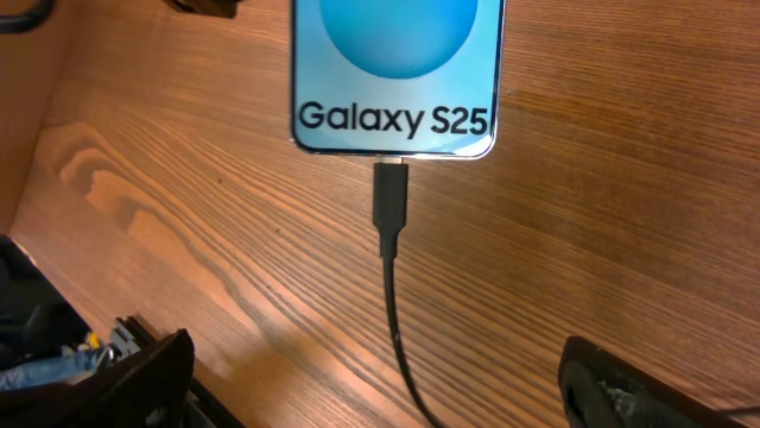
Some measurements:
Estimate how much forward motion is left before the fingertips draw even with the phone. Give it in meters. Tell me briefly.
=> Close to 0.062 metres.
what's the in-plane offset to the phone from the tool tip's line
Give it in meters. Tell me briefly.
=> 0.006 metres to the right and 0.065 metres up, roughly.
